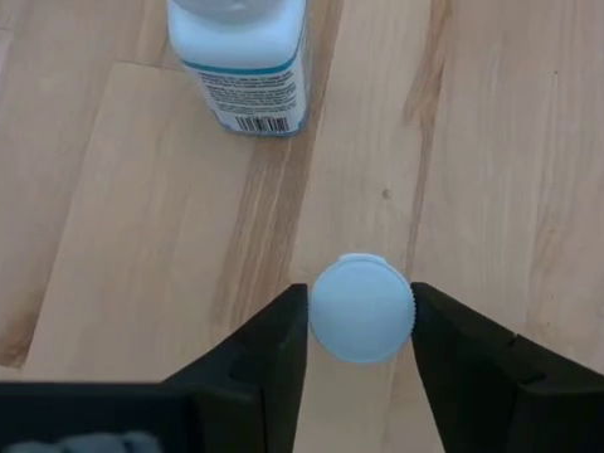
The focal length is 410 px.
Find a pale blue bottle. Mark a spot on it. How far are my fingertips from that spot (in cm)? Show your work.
Where the fingertips would meet: at (356, 297), depth ≈ 10.9 cm
Pale blue bottle: at (361, 308), depth ≈ 9.8 cm
Ahead = object depth - fingertip depth = 9.8 - 10.9 = -1.1 cm
Right of the fingertips ≈ 0.0 cm
Down from the fingertips ≈ 0.1 cm
Total distance = sqrt(ahead^2 + right^2 + down^2) = sqrt((-1.1)^2 + 0.0^2 + 0.1^2) = 1.1 cm
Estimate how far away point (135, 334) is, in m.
0.16
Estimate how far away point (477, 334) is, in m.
0.07
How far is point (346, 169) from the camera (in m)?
0.17
